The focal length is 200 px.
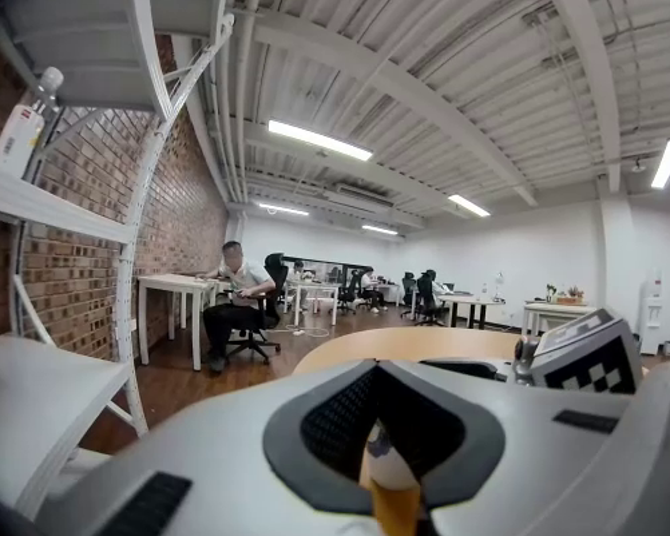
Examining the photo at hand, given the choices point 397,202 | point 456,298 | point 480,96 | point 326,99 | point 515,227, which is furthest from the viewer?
point 397,202

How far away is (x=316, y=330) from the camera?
3.056 m

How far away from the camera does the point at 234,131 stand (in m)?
2.384

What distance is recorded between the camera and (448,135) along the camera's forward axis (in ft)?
6.612

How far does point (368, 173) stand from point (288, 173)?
63.98 inches

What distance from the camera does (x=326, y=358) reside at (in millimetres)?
478

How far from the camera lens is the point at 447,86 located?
1332 mm

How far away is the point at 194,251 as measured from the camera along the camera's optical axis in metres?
2.750

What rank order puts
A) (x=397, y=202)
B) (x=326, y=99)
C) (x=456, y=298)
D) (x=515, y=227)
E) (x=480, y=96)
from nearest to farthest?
(x=480, y=96)
(x=326, y=99)
(x=456, y=298)
(x=515, y=227)
(x=397, y=202)

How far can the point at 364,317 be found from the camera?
4100mm

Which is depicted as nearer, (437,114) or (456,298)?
(437,114)

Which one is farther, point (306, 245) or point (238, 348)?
point (306, 245)

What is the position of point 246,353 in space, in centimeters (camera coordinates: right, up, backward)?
(-94.9, -89.8, -201.8)

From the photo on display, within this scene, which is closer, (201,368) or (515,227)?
(201,368)

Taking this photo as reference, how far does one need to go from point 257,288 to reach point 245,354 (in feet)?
2.566

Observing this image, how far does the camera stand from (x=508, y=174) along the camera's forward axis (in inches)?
81.67

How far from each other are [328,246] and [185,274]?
3143mm

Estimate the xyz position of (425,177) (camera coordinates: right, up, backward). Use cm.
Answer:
(158.2, 163.8, -316.0)

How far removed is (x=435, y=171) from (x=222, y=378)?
3.905m

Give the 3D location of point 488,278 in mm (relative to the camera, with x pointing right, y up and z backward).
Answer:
(3160, -241, -3449)

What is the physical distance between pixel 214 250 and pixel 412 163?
4.116 metres

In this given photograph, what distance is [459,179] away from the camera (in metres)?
2.974

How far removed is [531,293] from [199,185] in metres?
5.690
